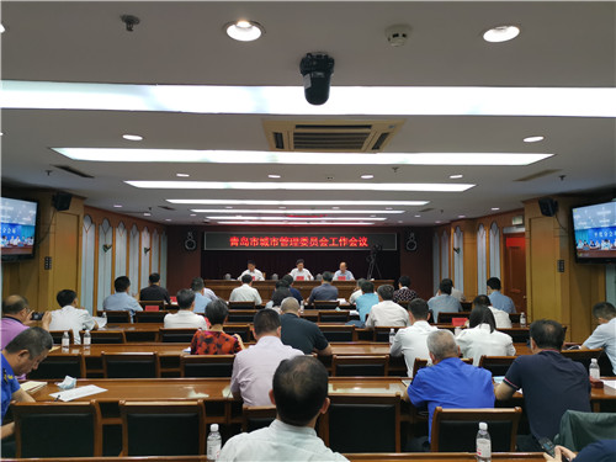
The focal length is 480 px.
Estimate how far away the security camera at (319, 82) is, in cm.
213.0
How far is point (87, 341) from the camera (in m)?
4.719
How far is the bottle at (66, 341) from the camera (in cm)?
462.4
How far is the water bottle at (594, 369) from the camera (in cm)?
338.7
